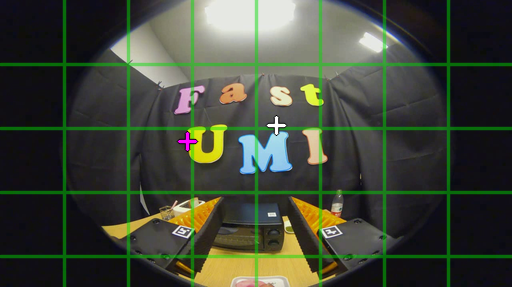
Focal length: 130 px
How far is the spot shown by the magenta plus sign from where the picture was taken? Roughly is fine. Maybe 36 inches.
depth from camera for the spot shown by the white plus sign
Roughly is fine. Close to 38 inches.
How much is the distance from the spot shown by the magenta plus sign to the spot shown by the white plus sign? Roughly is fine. It's about 28 inches.
